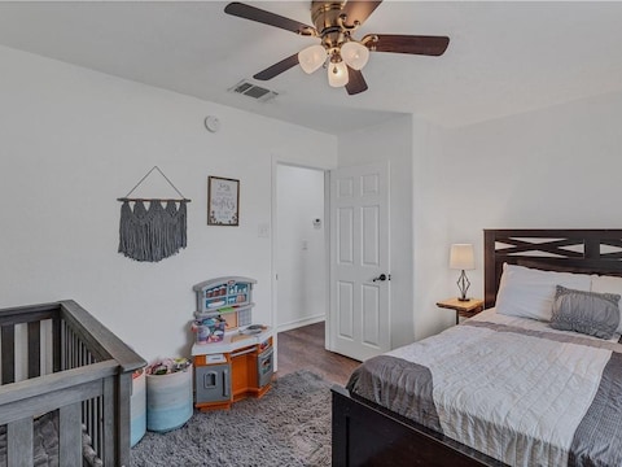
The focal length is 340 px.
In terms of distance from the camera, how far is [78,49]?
2075 mm

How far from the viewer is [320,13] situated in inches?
58.6

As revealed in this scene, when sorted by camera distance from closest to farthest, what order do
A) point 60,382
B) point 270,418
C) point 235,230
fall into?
point 60,382 < point 270,418 < point 235,230

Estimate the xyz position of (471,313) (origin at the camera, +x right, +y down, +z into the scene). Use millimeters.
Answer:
(1476, 731, 3096)

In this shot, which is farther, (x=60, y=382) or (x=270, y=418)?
(x=270, y=418)

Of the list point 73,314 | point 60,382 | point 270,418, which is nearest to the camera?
point 60,382

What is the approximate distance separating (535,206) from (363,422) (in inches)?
100

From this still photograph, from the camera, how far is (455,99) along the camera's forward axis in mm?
2760

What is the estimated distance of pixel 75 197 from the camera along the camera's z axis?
2.27m

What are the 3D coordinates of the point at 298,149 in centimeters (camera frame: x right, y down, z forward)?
(-12, -85, 347)

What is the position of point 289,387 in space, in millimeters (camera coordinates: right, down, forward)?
(-176, 1303, 2905)

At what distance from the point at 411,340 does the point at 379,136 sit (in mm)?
1975

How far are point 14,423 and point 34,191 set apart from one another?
157cm

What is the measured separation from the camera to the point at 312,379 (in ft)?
10.0

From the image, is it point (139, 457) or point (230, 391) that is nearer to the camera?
point (139, 457)

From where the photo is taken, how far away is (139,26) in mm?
1827

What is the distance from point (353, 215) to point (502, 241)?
145 centimetres

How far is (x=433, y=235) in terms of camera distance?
3.35m

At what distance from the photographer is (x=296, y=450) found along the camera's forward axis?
2.08 metres

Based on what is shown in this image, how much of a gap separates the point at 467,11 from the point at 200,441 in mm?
2853

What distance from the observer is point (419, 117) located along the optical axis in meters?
3.15

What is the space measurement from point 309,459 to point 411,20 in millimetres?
2462

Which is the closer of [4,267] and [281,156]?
[4,267]
